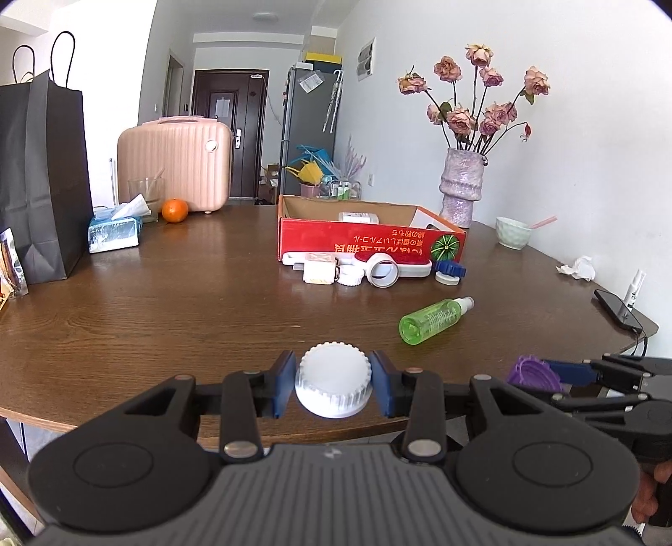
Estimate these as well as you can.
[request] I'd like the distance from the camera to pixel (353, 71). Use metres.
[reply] Roughly 2.47 metres
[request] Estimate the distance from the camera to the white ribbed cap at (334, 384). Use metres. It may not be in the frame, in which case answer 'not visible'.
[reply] Roughly 0.13 metres
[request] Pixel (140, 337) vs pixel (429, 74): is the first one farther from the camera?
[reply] No
